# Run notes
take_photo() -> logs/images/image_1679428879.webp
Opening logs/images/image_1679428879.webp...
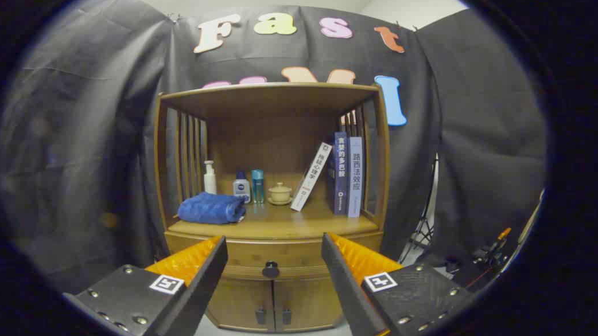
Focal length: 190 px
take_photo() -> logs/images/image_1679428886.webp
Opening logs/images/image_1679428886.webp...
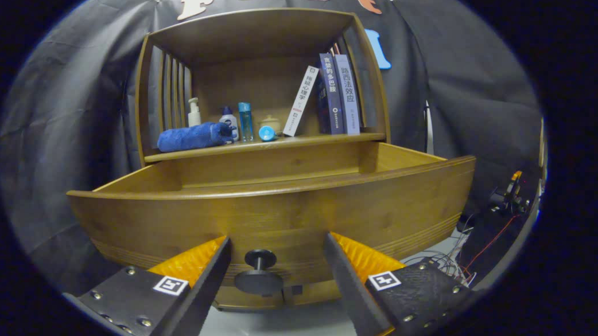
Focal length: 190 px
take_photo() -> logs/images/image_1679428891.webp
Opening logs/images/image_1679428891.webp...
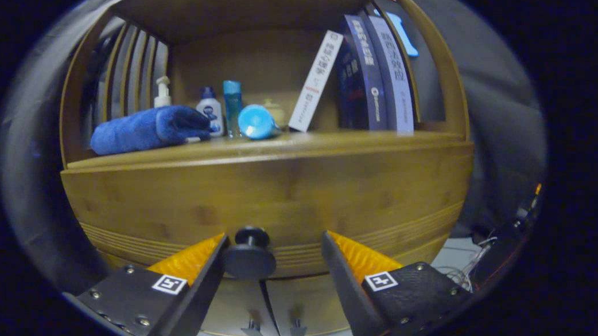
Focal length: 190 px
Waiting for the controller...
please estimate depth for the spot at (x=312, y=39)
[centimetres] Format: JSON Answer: {"result_cm": 42.2}
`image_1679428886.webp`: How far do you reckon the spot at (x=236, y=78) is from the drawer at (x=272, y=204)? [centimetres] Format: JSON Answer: {"result_cm": 65.7}
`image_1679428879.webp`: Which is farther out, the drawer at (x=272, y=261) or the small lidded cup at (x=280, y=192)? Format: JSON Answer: {"result": "small lidded cup"}
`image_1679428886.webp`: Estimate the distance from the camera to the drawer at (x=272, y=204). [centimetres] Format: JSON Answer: {"result_cm": 13.3}
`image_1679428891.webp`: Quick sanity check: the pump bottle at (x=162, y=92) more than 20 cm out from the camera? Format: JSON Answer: {"result": true}
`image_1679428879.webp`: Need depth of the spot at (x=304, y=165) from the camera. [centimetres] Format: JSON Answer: {"result_cm": 72.8}
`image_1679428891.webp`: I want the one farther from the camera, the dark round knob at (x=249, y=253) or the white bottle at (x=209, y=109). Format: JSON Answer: {"result": "white bottle"}
